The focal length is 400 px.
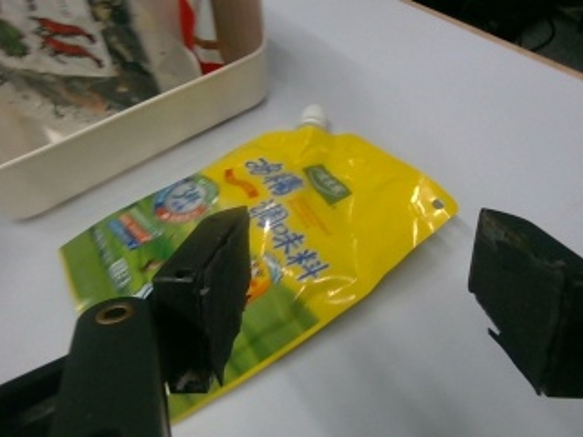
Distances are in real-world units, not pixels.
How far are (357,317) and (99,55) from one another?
225 mm

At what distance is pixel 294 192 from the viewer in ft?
0.80

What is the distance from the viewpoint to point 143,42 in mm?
251

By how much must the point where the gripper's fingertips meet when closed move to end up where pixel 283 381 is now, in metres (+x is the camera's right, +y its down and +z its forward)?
(-0.021, 0.074, 0.084)

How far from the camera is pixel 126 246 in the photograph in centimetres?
23.4

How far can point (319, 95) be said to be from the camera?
1.097 feet

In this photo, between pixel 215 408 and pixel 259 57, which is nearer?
pixel 215 408

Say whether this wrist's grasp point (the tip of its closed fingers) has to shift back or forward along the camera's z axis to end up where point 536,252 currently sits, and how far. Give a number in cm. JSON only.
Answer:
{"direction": "back", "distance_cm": 3.8}

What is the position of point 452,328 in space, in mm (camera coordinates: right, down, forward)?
(84, 57, 200)

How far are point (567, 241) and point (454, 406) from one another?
0.404ft

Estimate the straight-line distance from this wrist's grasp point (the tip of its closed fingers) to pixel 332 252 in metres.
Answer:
0.11

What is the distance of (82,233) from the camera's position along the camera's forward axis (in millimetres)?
252

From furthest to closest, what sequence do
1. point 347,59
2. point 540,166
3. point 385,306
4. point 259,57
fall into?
point 347,59, point 259,57, point 540,166, point 385,306

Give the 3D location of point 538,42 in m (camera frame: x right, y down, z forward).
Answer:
(0.944, -0.674, 1.434)

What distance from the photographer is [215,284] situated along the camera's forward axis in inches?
2.88

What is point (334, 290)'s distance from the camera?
0.675 ft

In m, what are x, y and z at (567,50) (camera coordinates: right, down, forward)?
(1.029, -0.629, 1.389)

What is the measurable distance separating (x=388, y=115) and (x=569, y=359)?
266 millimetres

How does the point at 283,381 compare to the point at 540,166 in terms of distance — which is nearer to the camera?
the point at 283,381

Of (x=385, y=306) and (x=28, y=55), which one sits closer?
(x=385, y=306)

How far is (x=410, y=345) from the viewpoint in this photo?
19.8cm

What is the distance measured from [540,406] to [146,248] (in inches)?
8.45

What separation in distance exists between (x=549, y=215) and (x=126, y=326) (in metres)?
0.25

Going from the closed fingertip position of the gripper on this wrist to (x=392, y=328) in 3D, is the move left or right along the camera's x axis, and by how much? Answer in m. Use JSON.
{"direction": "right", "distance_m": 0.036}

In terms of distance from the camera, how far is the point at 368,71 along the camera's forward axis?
348 millimetres

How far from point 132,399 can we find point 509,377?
189 mm

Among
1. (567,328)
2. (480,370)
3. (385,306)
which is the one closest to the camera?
(567,328)
